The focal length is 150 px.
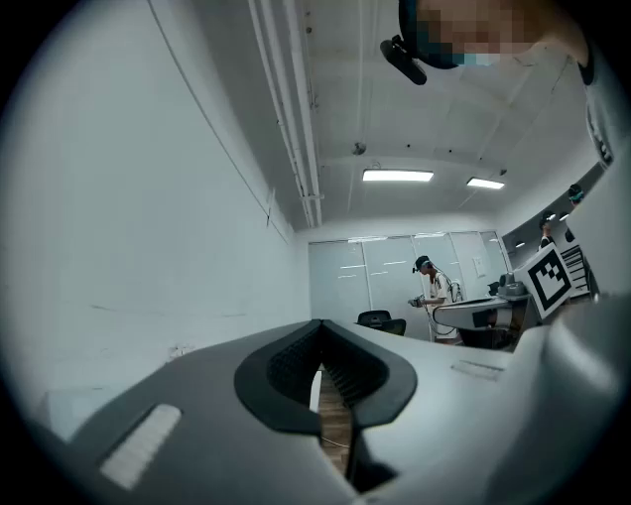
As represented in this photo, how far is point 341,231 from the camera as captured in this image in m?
2.97

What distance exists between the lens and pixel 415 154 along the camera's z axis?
224.1cm

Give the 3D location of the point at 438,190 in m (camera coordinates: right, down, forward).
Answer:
(3.149, -1.583, 3.042)

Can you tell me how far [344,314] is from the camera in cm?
245.6

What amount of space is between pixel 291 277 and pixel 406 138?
125.43 inches

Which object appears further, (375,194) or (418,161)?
(375,194)

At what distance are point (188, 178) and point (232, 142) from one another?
22.98 inches

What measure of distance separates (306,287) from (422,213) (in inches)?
119.91

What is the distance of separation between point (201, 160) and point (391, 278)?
2.98 m

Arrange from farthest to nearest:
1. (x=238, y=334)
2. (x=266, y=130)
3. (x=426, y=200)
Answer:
(x=426, y=200)
(x=266, y=130)
(x=238, y=334)

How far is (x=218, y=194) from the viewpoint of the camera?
2.763 feet

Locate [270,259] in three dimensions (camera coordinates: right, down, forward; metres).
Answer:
(-0.520, 0.080, 1.685)

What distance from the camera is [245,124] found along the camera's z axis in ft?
3.67

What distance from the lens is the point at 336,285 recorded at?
8.649ft

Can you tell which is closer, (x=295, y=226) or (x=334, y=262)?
(x=334, y=262)

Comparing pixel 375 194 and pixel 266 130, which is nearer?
pixel 266 130

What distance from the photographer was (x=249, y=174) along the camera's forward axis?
47.99 inches

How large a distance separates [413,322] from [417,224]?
2.04 m

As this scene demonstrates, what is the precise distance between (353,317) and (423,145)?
341.8cm

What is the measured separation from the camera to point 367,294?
252.9cm

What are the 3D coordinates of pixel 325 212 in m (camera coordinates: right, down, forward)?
(0.223, -0.858, 3.155)

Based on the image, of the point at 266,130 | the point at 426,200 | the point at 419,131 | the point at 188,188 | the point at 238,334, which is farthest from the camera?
the point at 426,200

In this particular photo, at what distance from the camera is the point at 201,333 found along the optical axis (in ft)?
2.02
